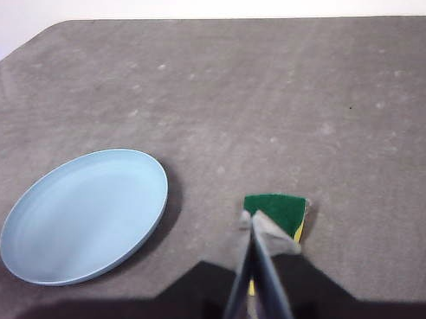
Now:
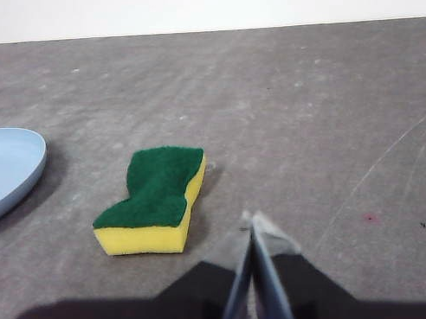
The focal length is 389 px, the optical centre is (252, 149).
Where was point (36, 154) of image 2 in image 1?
[158, 180]
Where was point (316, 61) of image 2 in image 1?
[396, 73]
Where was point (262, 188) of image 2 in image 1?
[357, 234]
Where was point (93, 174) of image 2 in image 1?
[206, 201]
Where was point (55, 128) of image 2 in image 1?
[161, 142]
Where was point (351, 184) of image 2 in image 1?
out of view
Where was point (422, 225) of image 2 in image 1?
out of view
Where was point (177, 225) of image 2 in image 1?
hidden
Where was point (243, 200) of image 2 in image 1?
[341, 246]
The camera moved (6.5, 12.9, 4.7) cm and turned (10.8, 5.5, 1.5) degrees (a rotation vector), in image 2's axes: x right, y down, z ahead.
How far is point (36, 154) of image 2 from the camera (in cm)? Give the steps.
Same point in image 1: (158, 180)
Lens distortion: small
Corrected for the turn = (158, 180) rotated by (-10.8, -5.5, -1.5) degrees = (115, 261)
Shift in y = 261 − 154 = 107 px
Pixels from centre = 261 − 149 = 112 px
Depth = (focal length × move down − pixels from centre × move ahead) / shift = (389 × 12.9 − 112 × 4.7) / 107 = (5018.1 − 526.4) / 107 = 4491.7 / 107 = 42.0 cm
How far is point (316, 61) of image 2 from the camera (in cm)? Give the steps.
Same point in image 1: (396, 73)
Lens distortion: small
Corrected for the turn = (396, 73) rotated by (-10.8, -5.5, -1.5) degrees = (352, 145)
Shift in y = 145 − 61 = 84 px
Pixels from centre = 145 − 149 = -4 px
Depth = (focal length × move down − pixels from centre × move ahead) / shift = (389 × 12.9 − (-4) × 4.7) / 84 = (5018.1 − (-18.8)) / 84 = 5036.9 / 84 = 60.0 cm
